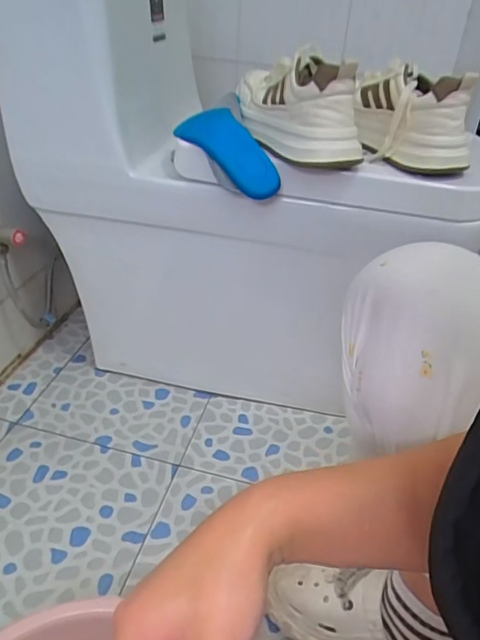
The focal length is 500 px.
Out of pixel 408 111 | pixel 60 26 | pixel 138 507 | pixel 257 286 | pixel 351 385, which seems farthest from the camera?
pixel 257 286

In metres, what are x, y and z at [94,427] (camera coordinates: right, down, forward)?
(-0.247, 0.183, 0.849)

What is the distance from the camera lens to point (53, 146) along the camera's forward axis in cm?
68.1

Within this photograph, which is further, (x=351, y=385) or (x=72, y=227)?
(x=72, y=227)

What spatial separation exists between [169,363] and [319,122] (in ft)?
1.74

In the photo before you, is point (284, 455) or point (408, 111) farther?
point (284, 455)

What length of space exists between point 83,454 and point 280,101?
60.3cm

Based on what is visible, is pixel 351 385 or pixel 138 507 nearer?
pixel 351 385

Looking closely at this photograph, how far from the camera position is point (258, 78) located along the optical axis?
0.68 metres

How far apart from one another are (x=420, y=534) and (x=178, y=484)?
1.783 feet

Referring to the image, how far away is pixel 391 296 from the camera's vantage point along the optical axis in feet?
1.22

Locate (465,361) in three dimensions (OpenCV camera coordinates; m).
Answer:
(0.155, 0.028, 0.344)

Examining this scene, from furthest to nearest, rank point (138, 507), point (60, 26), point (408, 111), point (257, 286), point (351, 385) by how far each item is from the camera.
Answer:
1. point (257, 286)
2. point (138, 507)
3. point (408, 111)
4. point (60, 26)
5. point (351, 385)

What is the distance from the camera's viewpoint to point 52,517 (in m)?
0.71

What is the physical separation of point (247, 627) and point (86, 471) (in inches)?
23.37

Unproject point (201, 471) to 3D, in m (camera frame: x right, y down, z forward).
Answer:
(-0.061, 0.239, 0.792)

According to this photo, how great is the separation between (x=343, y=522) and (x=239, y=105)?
1.987 feet

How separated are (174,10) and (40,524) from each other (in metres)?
0.78

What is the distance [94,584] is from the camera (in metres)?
0.65

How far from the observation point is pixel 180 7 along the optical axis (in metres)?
0.79

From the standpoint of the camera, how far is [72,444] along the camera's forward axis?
32.29 inches

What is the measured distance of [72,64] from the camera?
57.7 centimetres

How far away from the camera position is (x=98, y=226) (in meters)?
0.78
